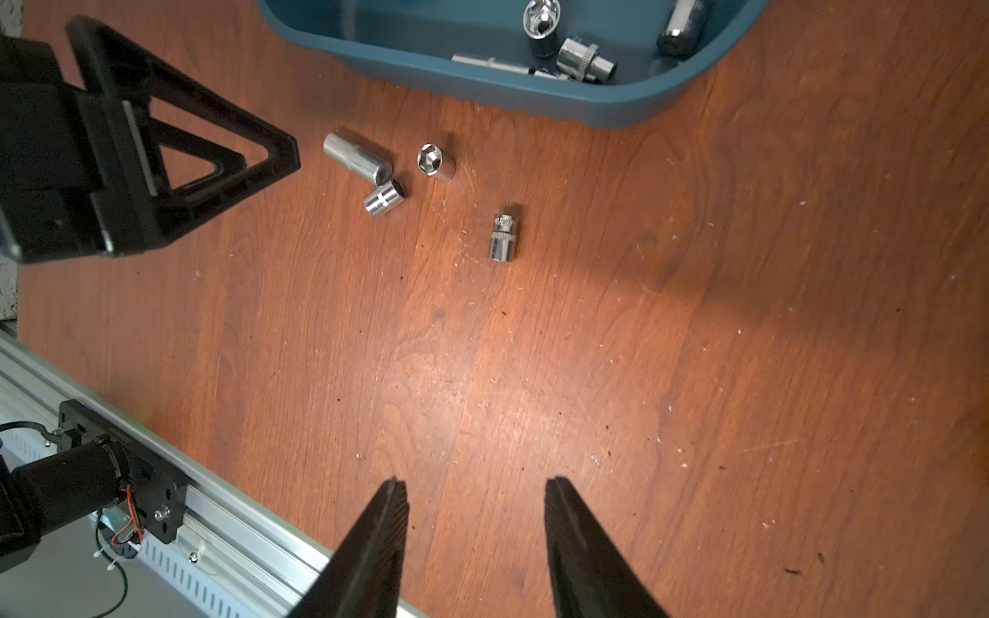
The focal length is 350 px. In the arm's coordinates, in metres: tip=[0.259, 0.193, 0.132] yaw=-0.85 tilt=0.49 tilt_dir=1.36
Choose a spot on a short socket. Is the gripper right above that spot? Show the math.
Short socket: pixel (438, 164)
Spot straight below the gripper: (545, 379)
Error right in the picture ≈ -0.067 m
Error up in the picture ≈ 0.123 m
Picture right, in the arm's axes = (cos(yaw), sin(yaw)) = (cos(-0.85), sin(-0.85)) = (0.660, -0.751)
Picture up, in the arm's axes = (-sin(yaw), cos(yaw)) = (0.751, 0.660)
Move = error right · picture right + error up · picture up = -0.067 · (0.660, -0.751) + 0.123 · (0.751, 0.660) = (0.048, 0.131) m
Goal = tip + move = (0.259, 0.193) + (0.048, 0.131) = (0.307, 0.324) m
Distance to move = √(0.048² + 0.131²) = 0.140 m
Lined up (within 0.02 m)? 0.140 ≥ 0.02, so no
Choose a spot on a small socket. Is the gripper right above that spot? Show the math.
Small socket: pixel (502, 237)
Spot straight below the gripper: (545, 379)
Error right in the picture ≈ -0.024 m
Error up in the picture ≈ 0.079 m
Picture right, in the arm's axes = (cos(yaw), sin(yaw)) = (cos(-0.85), sin(-0.85)) = (0.660, -0.751)
Picture up, in the arm's axes = (-sin(yaw), cos(yaw)) = (0.751, 0.660)
Move = error right · picture right + error up · picture up = -0.024 · (0.660, -0.751) + 0.079 · (0.751, 0.660) = (0.043, 0.070) m
Goal = tip + move = (0.259, 0.193) + (0.043, 0.070) = (0.302, 0.263) m
Distance to move = √(0.043² + 0.070²) = 0.082 m
Lined up (within 0.02 m)? 0.082 ≥ 0.02, so no
